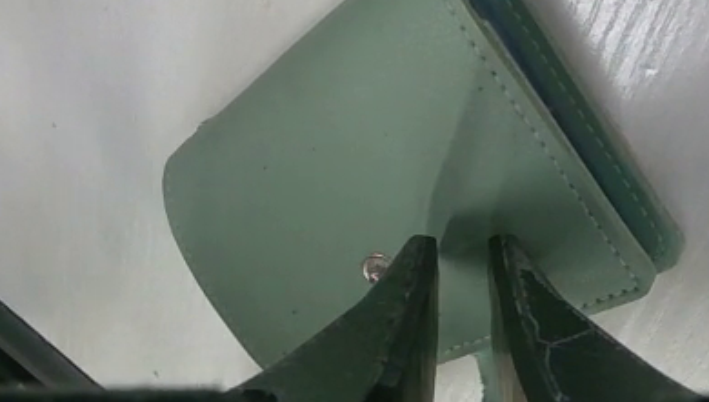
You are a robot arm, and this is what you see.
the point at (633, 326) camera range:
152 mm
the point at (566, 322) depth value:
97 mm
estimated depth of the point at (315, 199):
166 mm
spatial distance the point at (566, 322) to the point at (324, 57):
75 mm
